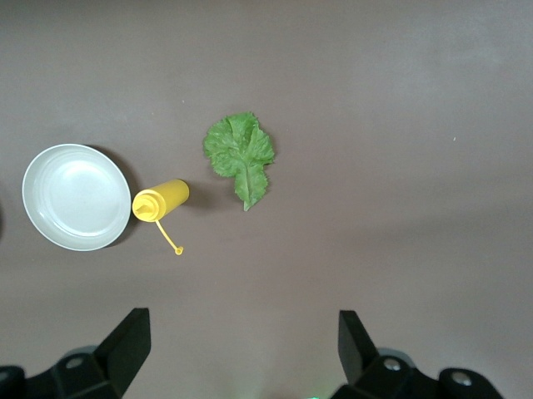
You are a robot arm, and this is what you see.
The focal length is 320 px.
Would pushing the yellow squeeze bottle at (156,201) toward the green lettuce leaf send it rightward in this image?
Yes.
Reading this photo right to left, which comes first, the green lettuce leaf or the yellow squeeze bottle at (156,201)?
The green lettuce leaf.
